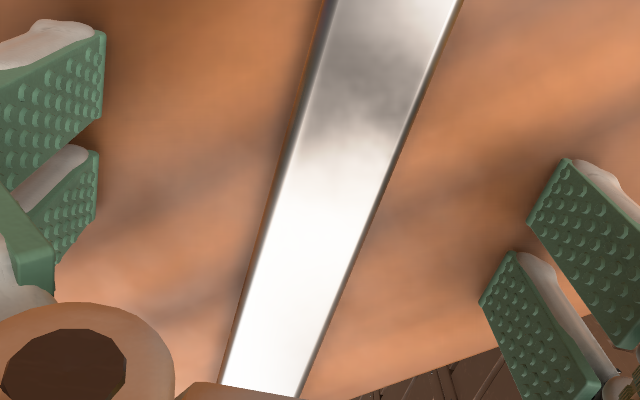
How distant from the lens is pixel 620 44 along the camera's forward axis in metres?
0.111

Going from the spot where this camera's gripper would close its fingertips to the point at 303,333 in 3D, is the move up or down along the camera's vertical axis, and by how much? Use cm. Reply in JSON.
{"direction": "down", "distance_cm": 4.3}

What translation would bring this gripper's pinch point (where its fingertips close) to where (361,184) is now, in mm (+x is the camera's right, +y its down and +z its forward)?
(10, -1, -8)

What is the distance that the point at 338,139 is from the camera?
0.376 feet

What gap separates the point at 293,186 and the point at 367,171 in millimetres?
18

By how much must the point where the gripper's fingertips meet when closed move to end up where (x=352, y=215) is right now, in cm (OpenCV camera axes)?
(0.8, 0.7, -0.4)

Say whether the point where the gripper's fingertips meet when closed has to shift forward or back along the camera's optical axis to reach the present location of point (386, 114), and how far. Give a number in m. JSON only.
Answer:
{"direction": "back", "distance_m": 0.017}

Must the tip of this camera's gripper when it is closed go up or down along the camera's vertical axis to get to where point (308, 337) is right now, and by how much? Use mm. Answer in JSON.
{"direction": "down", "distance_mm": 44}

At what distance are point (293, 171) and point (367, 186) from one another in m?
0.019

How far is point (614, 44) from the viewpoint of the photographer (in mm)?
111

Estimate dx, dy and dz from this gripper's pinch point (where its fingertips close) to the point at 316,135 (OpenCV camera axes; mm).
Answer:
(-1, -12, -15)

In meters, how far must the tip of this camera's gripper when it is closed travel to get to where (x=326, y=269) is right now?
0.023

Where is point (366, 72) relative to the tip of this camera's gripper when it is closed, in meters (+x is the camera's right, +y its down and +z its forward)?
(0.010, -0.024, -0.022)

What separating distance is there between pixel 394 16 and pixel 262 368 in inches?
4.32

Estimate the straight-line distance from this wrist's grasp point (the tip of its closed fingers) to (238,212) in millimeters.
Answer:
24

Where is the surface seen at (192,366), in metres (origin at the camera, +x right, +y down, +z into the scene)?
(-0.043, 0.056, 0.165)

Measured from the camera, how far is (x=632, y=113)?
0.393ft

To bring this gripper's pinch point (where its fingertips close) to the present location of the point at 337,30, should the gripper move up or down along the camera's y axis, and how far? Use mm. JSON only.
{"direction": "up", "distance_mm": 32}

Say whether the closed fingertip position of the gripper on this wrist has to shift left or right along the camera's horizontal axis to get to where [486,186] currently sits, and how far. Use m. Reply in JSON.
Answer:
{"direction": "right", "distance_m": 0.044}

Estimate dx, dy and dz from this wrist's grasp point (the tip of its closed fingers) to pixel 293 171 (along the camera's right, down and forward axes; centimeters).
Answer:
(-0.7, -0.4, -1.0)
